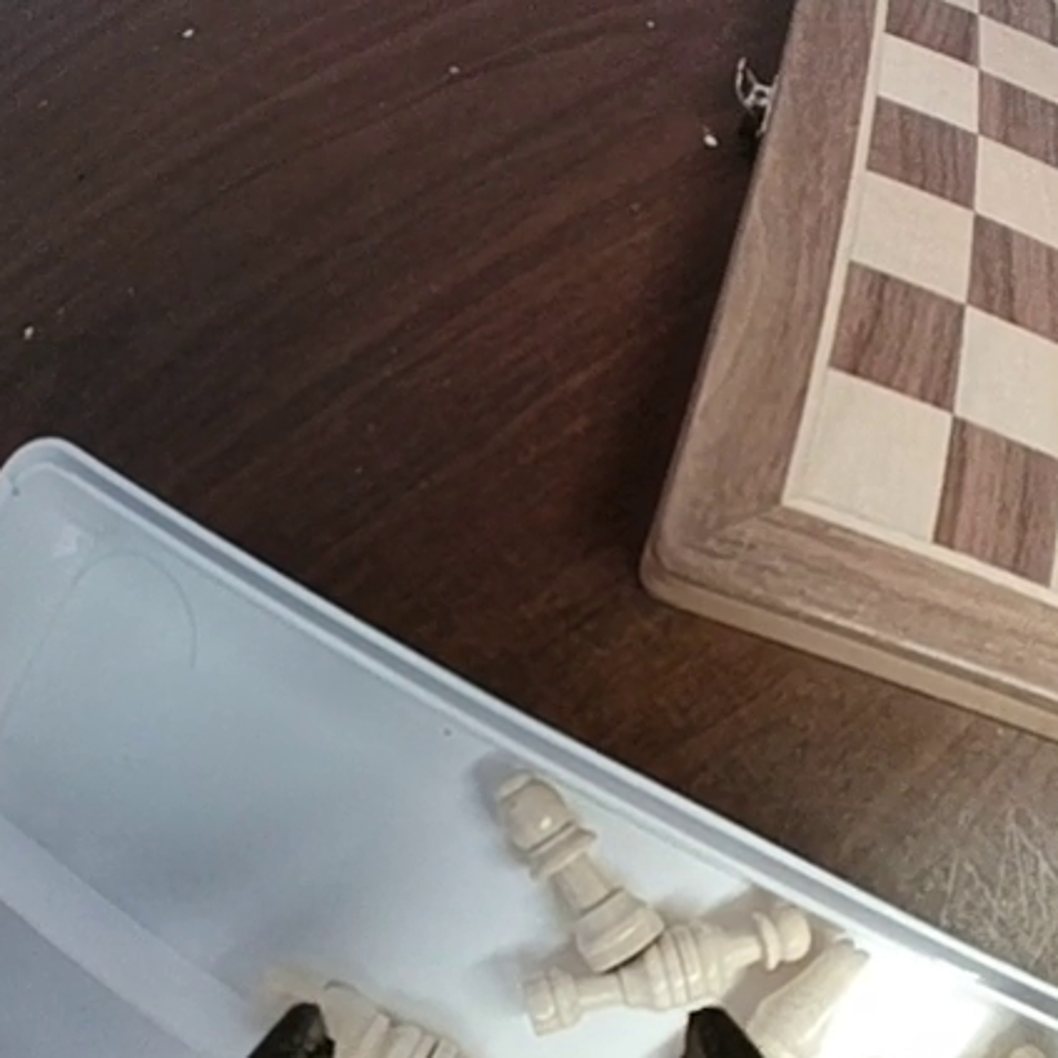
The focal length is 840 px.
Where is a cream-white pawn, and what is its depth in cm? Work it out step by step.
Position in the image: (612, 926)
Edges: (502, 786), (635, 955)
Size in the image = sqrt((635 - 502)^2 + (955 - 786)^2) = 215 px
Physical size ≈ 4.2 cm
Depth = focal length * physical size / size in the image = 840 * 4.2 / 215 = 16.4 cm
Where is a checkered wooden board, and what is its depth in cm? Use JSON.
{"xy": [1021, 420], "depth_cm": 15.9}
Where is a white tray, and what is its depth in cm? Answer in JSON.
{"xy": [153, 777], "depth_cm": 17.6}
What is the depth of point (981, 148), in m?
0.174
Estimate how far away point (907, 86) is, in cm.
17.9
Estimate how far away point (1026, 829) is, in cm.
16.5
